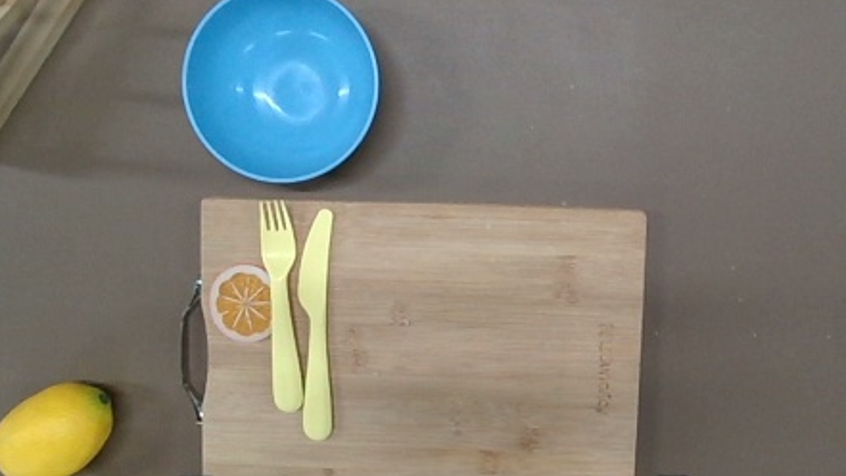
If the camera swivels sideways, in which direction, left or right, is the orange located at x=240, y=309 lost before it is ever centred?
Right.
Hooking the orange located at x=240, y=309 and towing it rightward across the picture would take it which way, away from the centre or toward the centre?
Toward the centre.
